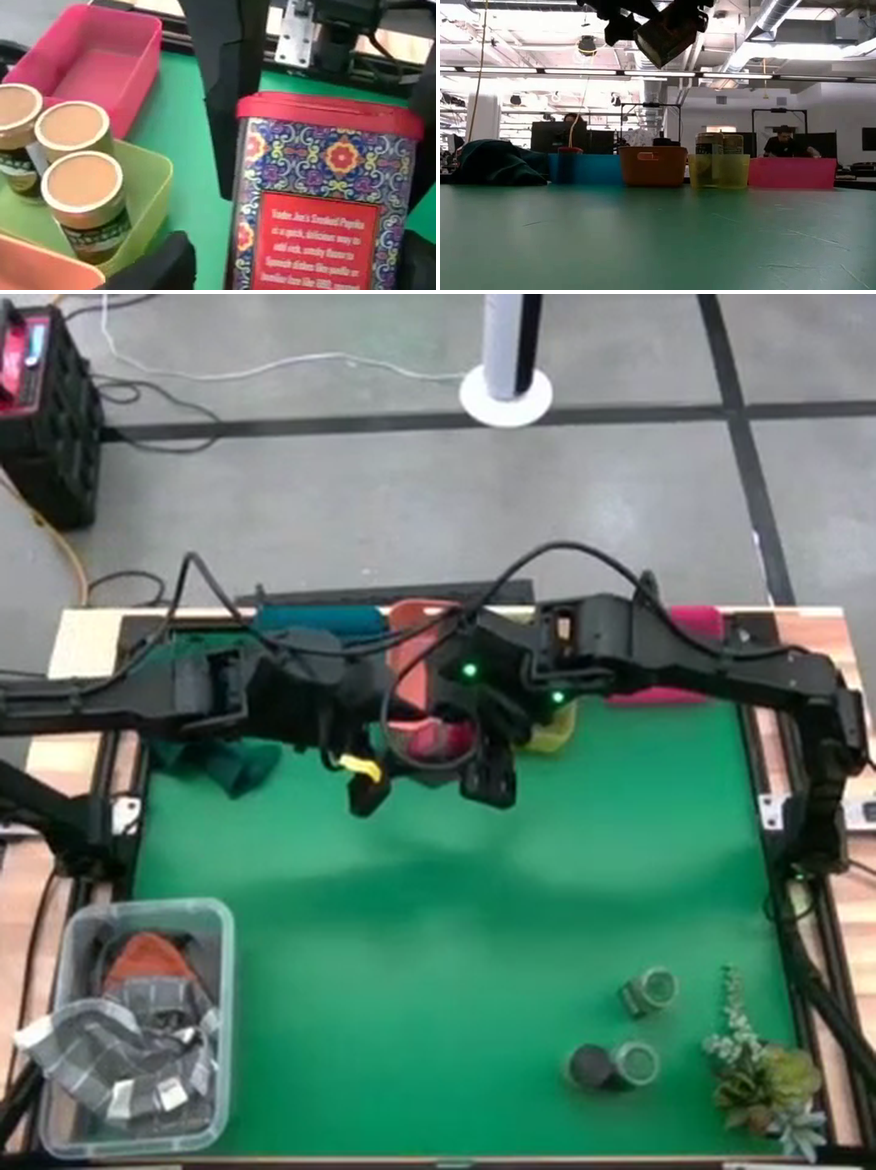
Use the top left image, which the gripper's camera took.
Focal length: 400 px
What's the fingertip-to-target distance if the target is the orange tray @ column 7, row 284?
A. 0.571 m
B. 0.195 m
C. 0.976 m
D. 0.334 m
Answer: D
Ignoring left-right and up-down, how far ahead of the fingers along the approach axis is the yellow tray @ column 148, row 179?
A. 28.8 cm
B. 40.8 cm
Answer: A
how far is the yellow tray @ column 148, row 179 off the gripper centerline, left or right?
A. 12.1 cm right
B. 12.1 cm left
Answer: B
